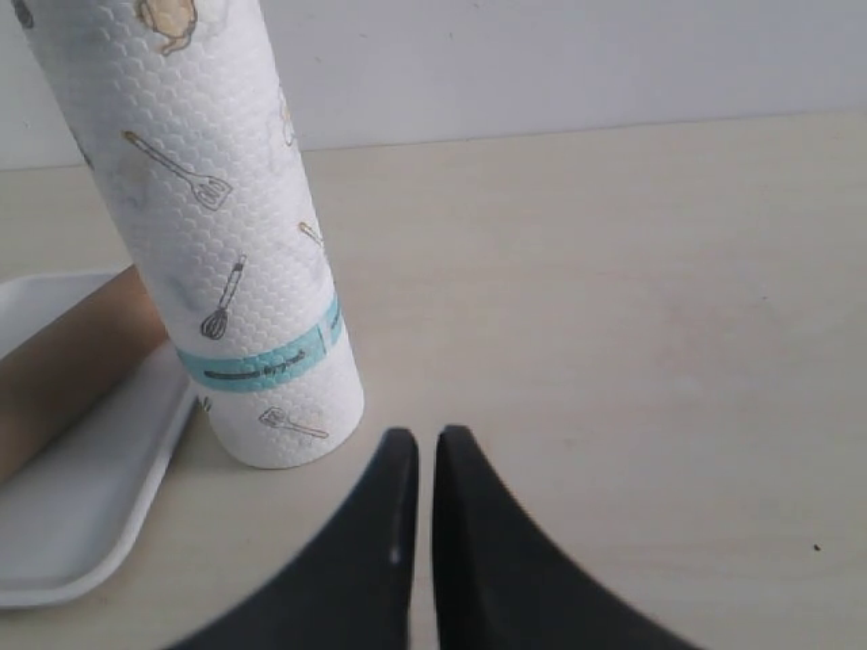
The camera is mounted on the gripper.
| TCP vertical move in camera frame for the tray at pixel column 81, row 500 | Down. |
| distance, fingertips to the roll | 17.2 cm. |
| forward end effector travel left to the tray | 18.3 cm. |
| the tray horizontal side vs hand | Left. |
